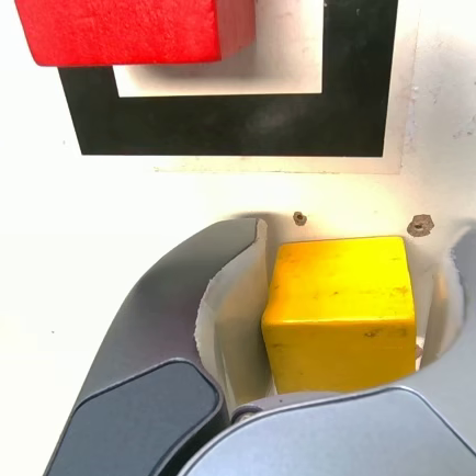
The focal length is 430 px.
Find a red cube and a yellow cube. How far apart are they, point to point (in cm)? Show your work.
Red cube: at (69, 32), depth ~ 8.3 cm
Yellow cube: at (339, 331), depth ~ 11.2 cm
Offset in the image plane ~ 8.6 cm
Depth offset = 11.2 - 8.3 = 2.9 cm
Straight-line distance = sqrt(offset in the image plane**2 + depth offset**2) = sqrt(8.6**2 + 2.9**2) = 9.1 cm
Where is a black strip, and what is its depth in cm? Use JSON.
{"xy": [339, 121], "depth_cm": 12.4}
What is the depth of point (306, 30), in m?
0.113
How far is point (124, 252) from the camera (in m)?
0.164
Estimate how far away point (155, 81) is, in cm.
12.7
